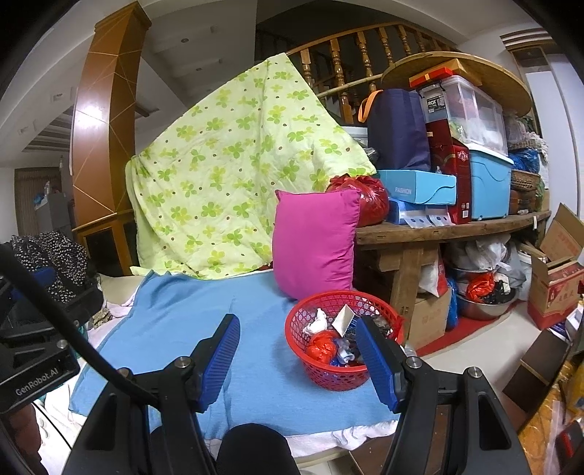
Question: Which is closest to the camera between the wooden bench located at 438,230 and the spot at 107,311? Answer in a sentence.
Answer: Between the wooden bench located at 438,230 and the spot at 107,311, the one more in the foreground is the wooden bench located at 438,230.

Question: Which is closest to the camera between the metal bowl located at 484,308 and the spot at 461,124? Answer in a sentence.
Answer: Between the metal bowl located at 484,308 and the spot at 461,124, the one more in the foreground is the spot at 461,124.

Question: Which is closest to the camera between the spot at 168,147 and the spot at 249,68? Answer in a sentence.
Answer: Between the spot at 168,147 and the spot at 249,68, the one more in the foreground is the spot at 168,147.

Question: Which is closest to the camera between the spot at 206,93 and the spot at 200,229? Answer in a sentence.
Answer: Between the spot at 206,93 and the spot at 200,229, the one more in the foreground is the spot at 200,229.

